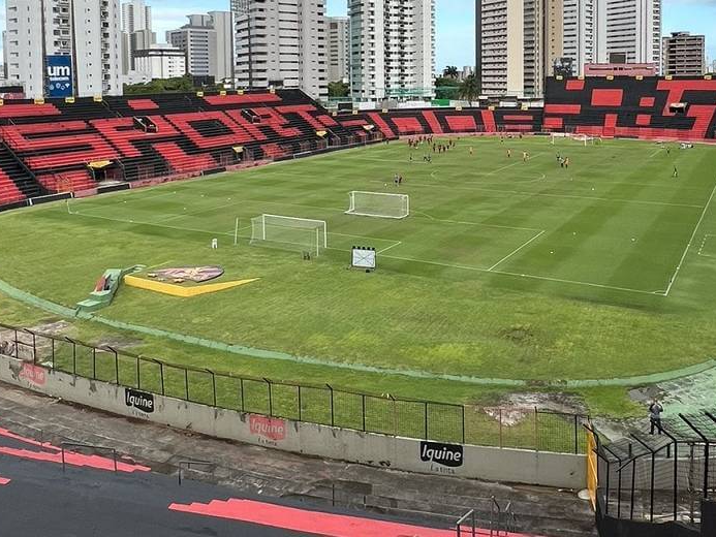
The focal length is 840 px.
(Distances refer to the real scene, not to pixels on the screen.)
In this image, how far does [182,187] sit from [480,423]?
4835 centimetres

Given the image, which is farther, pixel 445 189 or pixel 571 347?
pixel 445 189

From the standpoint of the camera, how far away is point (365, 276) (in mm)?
34976

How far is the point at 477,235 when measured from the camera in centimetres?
4305

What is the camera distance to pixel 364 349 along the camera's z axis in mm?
25710

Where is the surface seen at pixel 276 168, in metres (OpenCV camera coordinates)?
(-7.28, -8.93, 75.89)

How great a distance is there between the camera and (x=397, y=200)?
53.1 meters

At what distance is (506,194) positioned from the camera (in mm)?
56866

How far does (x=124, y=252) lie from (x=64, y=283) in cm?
598

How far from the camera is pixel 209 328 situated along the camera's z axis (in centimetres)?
2814

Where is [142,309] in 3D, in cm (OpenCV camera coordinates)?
(-777, 147, 3070)

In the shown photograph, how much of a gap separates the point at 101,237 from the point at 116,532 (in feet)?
115

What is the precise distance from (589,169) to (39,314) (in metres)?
51.8

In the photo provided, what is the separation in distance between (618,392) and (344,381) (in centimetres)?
730

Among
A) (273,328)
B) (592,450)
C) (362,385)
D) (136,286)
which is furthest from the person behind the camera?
(136,286)

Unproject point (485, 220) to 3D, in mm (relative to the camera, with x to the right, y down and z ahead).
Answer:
(7184, -2712, 47422)

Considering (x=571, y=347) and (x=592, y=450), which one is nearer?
(x=592, y=450)

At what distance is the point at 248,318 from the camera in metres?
29.2

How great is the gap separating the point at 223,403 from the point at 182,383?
2005 mm

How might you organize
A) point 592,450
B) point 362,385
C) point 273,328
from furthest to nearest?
point 273,328
point 362,385
point 592,450

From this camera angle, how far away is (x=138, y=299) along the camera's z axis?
3198 cm

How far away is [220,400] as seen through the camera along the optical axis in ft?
72.1
